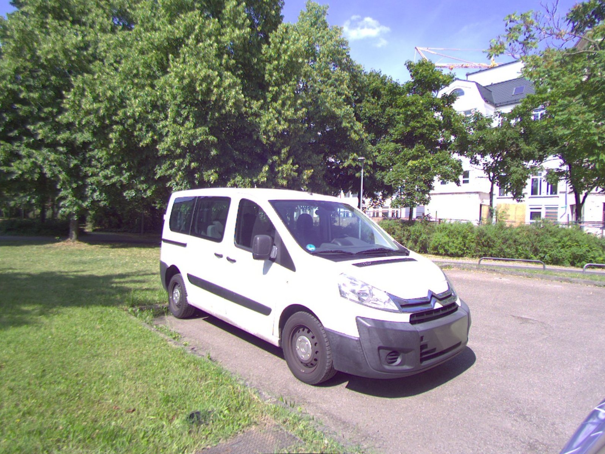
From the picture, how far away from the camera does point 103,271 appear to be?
29.7 ft

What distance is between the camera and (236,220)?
4.59m

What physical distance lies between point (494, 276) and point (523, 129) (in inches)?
423

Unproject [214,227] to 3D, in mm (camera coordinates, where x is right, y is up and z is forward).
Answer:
(-1266, -14, 5395)

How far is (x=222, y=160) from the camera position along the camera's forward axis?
12381 millimetres

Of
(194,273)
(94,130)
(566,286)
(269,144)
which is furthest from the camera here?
(94,130)

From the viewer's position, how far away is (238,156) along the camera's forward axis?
12696 mm

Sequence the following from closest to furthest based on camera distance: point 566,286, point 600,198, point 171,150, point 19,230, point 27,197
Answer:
point 566,286 → point 171,150 → point 27,197 → point 19,230 → point 600,198

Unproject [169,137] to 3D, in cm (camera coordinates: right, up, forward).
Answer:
(-406, 262, 1146)

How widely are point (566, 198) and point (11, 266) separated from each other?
50.8 m

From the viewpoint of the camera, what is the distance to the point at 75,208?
49.5 feet

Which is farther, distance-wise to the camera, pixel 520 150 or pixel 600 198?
pixel 600 198

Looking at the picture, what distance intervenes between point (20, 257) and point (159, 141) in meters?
5.38

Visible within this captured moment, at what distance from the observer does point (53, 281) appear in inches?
278

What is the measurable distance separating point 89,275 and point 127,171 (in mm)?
6478

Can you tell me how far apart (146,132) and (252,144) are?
339 cm

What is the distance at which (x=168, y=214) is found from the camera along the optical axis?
247 inches

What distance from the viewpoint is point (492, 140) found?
16019 millimetres

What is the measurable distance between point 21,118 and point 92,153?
4.31 meters

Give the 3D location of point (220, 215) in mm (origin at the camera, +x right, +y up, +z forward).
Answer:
(-1067, 146, 4868)

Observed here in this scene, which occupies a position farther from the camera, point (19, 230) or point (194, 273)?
point (19, 230)

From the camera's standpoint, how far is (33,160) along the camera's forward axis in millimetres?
15348

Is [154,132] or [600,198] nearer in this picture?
[154,132]
